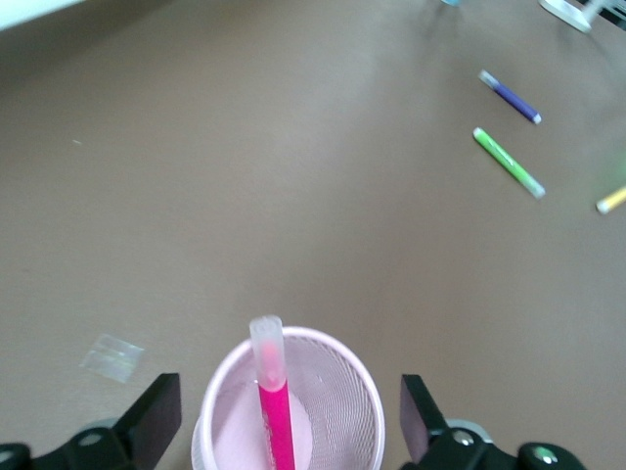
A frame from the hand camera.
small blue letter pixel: small blue letter not visible
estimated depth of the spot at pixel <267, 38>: 522 mm
